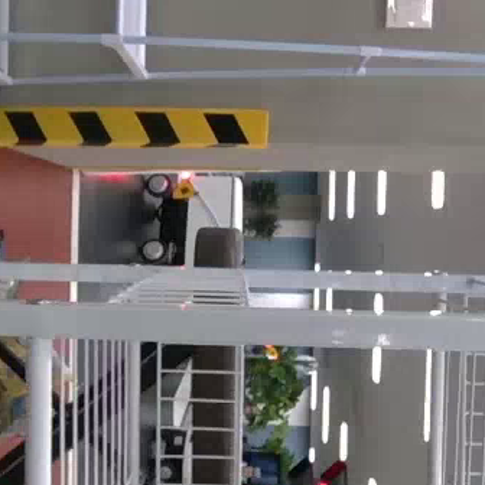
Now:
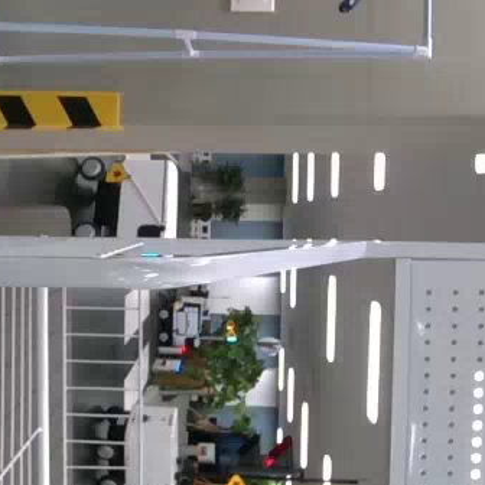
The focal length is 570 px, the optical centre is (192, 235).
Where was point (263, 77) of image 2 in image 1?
[305, 95]
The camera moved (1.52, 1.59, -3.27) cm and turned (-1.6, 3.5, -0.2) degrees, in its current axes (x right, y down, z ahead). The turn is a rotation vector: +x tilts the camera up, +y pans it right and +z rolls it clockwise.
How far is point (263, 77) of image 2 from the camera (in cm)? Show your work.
Same point in image 1: (305, 95)
Lens distortion: small
With the camera's turn undone = (305, 95) rotated by (1.6, -3.5, 0.2) degrees = (270, 80)
Shift in x = 270 − 263 = 7 px, too small to triangulate
Depth ≈ 154.1 cm
